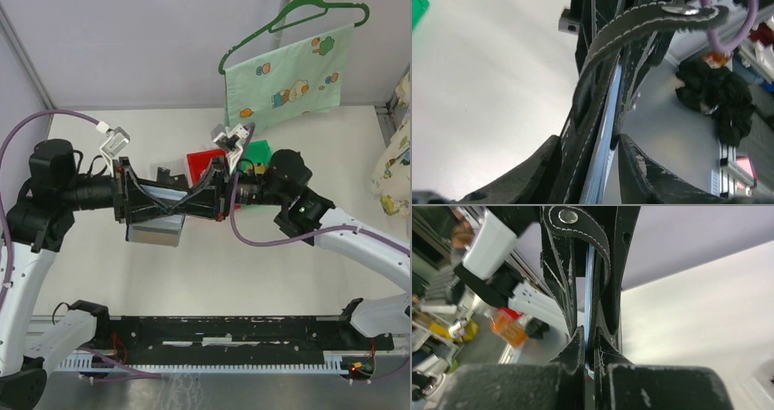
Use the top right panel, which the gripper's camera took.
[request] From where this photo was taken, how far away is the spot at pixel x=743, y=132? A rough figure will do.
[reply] Depth: 94 centimeters.
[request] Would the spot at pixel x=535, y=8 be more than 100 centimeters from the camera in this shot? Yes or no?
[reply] No.
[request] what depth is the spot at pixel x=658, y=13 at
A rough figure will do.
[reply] About 8 centimeters from the camera.
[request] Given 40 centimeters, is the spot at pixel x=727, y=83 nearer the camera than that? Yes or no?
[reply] No.
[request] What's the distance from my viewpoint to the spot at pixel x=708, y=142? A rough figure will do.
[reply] The spot at pixel x=708, y=142 sits about 87 centimeters away.
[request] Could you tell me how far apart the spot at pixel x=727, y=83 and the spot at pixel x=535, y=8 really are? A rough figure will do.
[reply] They're about 64 centimeters apart.
